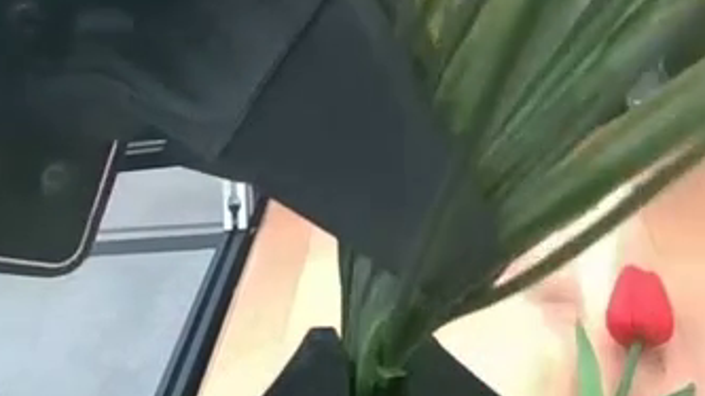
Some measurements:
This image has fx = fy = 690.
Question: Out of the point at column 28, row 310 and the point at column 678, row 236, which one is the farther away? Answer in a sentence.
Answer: Of the point at column 28, row 310 and the point at column 678, row 236, the one sitting further away is the point at column 28, row 310.

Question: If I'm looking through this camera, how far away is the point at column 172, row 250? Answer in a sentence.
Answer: The point at column 172, row 250 is at a depth of 75.0 in.

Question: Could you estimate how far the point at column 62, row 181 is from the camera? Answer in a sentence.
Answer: The estimated depth of the point at column 62, row 181 from the camera is 5.7 in.

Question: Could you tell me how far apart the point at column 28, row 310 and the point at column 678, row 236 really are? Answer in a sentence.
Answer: The straight-line distance between the point at column 28, row 310 and the point at column 678, row 236 is 69.7 in.

